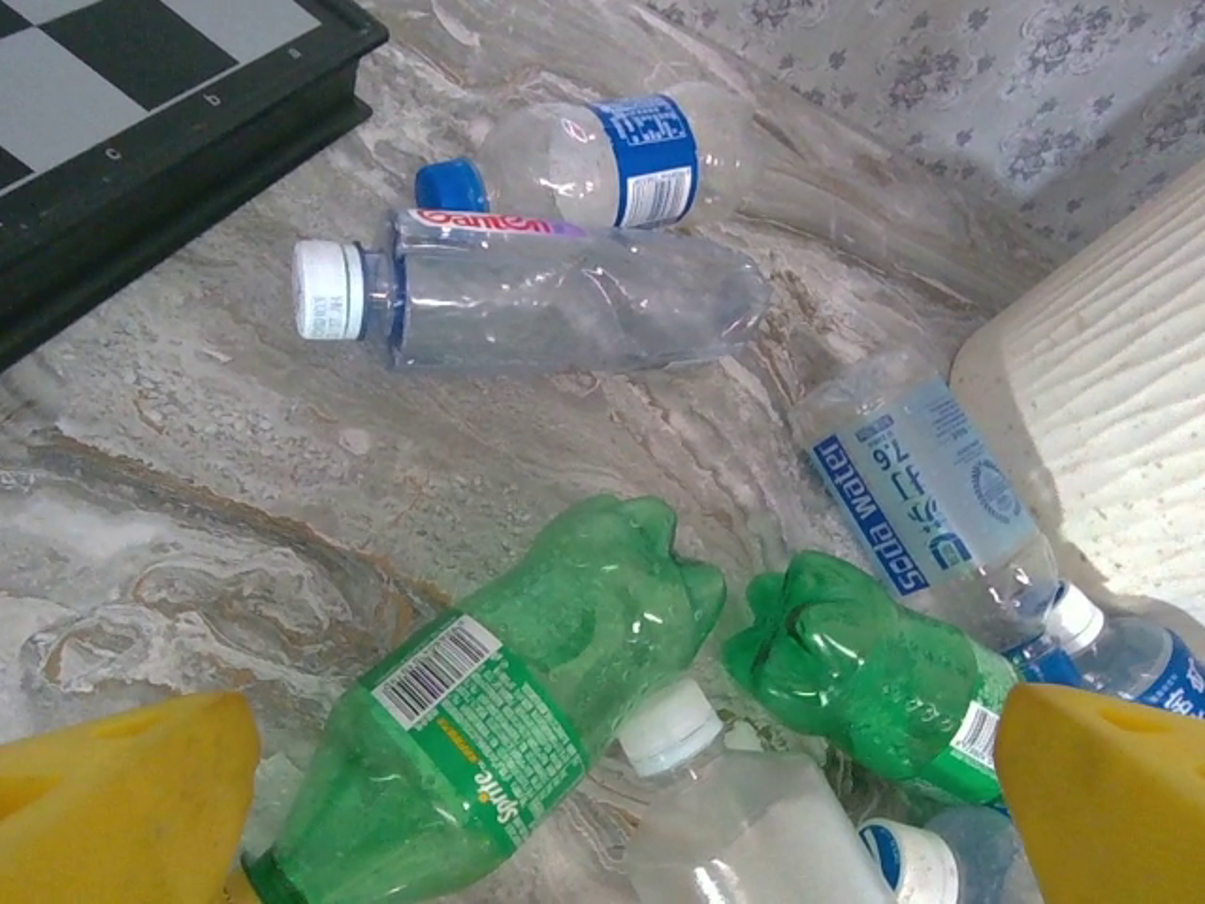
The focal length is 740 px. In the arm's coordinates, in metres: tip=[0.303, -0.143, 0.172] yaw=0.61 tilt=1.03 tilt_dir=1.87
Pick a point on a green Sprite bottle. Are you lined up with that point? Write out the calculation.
Green Sprite bottle: at (509, 707)
Going straight down, the gripper lands at: (422, 789)
Offset right in the picture ≈ 0.017 m
Offset up in the picture ≈ 0.020 m
Picture right, in the arm's axes = (cos(yaw), sin(yaw)) = (cos(0.61), sin(0.61)) = (0.820, 0.573)
Picture up, in the arm's axes = (-sin(yaw), cos(yaw)) = (-0.573, 0.820)
Move = offset right × picture right + offset up × picture up = 0.017 × (0.820, 0.573) + 0.020 × (-0.573, 0.820) = (0.002, 0.026) m
New position = tip + move = (0.303, -0.143) + (0.002, 0.026) = (0.305, -0.117) m
Length of the move = √(0.002² + 0.026²) = 0.026 m
Lined up (within 0.02 m)? 0.026 ≥ 0.02, so no
